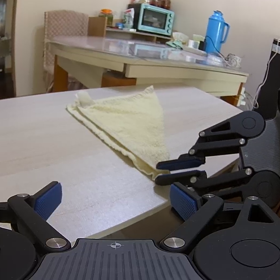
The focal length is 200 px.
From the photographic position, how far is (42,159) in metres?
0.24

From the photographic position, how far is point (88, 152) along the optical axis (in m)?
0.28

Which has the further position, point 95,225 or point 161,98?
point 161,98

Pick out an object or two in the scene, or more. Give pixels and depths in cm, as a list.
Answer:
- teal oven (153,20): 187.3 cm
- light wooden table (7,147): 24.7 cm
- pale yellow towel (128,122): 37.6 cm
- blue thermos (216,31): 114.2 cm

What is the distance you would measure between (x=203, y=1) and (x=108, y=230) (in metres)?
2.13

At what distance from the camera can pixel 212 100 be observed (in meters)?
0.64

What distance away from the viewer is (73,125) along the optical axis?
338 millimetres

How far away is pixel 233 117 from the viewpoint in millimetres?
230

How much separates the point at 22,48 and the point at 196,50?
151.9 cm

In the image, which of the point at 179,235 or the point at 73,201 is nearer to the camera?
the point at 179,235

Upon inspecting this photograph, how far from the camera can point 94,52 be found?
57.0 cm

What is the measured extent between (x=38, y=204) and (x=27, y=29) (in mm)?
1944

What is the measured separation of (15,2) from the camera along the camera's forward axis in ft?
4.23

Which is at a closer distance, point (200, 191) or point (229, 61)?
point (200, 191)

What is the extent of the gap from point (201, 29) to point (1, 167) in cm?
202.4

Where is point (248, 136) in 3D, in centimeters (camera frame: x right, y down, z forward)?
(12.5, -0.4, 20.6)

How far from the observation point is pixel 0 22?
214.7cm

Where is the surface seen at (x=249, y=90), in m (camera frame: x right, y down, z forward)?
(0.814, -0.348, 1.286)
